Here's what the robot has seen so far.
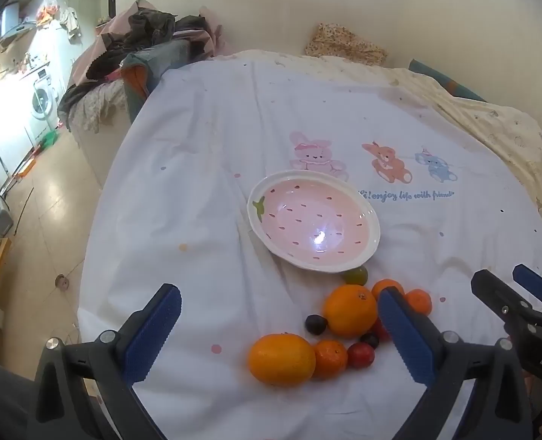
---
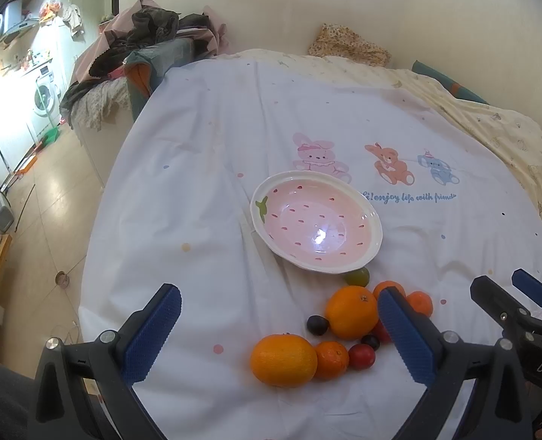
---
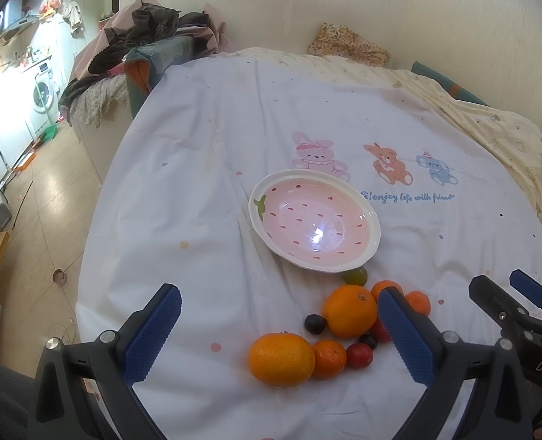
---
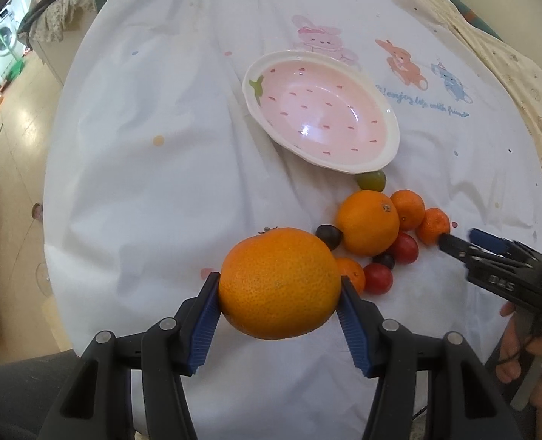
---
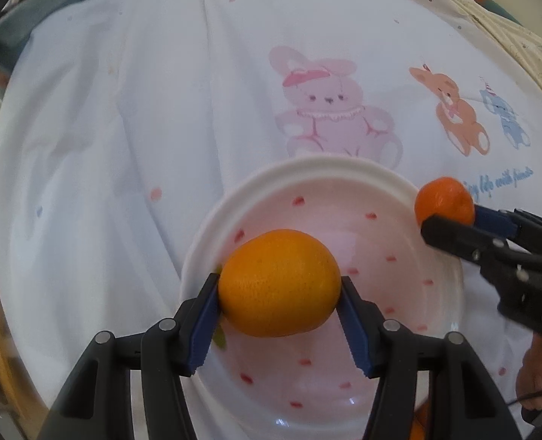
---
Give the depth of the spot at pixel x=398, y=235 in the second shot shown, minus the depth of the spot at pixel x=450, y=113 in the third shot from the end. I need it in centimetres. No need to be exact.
-36
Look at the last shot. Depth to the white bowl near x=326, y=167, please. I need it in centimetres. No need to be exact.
16
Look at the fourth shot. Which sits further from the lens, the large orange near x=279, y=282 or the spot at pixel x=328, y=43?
spot at pixel x=328, y=43
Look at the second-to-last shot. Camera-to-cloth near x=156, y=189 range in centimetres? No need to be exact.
18
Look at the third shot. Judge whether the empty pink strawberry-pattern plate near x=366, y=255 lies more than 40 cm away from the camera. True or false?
False.
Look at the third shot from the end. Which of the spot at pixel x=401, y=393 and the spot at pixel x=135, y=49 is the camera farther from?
spot at pixel x=135, y=49
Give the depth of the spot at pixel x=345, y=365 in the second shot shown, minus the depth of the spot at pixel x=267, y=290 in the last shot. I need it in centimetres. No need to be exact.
10
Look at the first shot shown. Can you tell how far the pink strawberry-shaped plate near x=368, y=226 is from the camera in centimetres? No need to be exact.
33
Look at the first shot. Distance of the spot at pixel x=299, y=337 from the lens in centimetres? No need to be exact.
20
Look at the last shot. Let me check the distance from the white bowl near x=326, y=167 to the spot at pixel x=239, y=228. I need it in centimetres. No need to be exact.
7
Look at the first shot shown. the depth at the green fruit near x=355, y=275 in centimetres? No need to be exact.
28
